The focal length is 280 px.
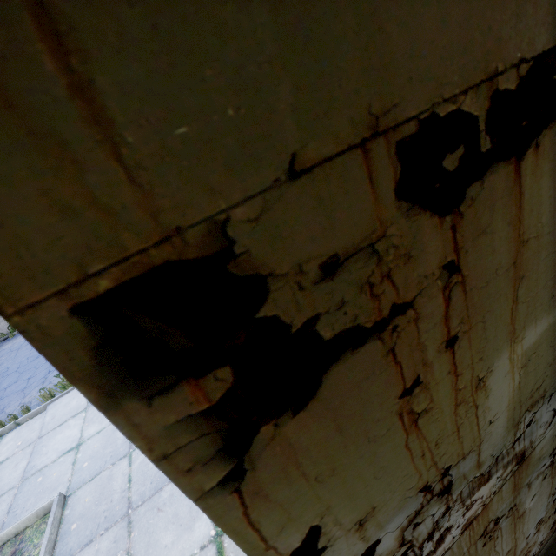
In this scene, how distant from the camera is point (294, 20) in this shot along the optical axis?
1.24ft

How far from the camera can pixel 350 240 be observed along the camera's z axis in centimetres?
52

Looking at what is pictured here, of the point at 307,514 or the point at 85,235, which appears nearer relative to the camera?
the point at 85,235

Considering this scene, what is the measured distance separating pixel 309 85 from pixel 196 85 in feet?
0.55

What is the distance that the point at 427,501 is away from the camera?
0.95 m

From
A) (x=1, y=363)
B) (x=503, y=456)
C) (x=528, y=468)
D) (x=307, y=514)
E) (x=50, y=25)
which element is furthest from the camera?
(x=1, y=363)

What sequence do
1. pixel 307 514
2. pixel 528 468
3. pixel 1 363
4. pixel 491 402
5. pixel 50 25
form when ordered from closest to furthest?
pixel 50 25 → pixel 307 514 → pixel 491 402 → pixel 528 468 → pixel 1 363

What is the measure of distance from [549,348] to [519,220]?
2.25ft

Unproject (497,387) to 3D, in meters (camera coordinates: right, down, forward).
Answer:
(0.76, 0.38, 0.97)

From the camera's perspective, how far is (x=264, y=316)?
475 mm

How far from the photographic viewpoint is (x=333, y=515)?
72cm

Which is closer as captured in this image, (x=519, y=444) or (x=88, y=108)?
(x=88, y=108)

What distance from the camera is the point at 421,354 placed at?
71cm

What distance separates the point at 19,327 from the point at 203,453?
1.13 feet

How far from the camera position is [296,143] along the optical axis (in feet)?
1.39

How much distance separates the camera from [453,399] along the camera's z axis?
0.85 metres

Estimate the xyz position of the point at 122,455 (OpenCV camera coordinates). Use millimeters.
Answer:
(-2502, 2851, 4461)

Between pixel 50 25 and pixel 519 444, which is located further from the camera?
pixel 519 444

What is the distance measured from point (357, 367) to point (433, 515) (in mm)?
865

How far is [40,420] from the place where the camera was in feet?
20.3

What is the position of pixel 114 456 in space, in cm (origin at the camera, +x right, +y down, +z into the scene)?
(-265, 289, 450)

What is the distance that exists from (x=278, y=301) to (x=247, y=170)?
22 centimetres

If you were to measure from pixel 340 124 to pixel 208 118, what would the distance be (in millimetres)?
213
